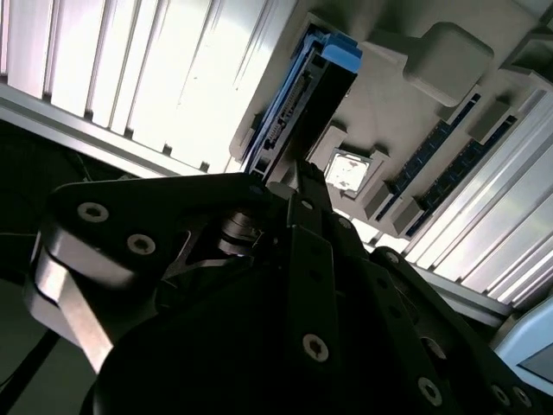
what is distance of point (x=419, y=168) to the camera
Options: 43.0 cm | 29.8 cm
29.8 cm
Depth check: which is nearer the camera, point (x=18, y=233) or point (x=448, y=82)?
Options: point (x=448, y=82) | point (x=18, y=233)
point (x=448, y=82)
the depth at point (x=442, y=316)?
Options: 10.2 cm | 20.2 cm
10.2 cm
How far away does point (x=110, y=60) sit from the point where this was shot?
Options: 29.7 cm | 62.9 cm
29.7 cm
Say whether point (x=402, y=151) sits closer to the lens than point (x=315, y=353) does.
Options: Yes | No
No
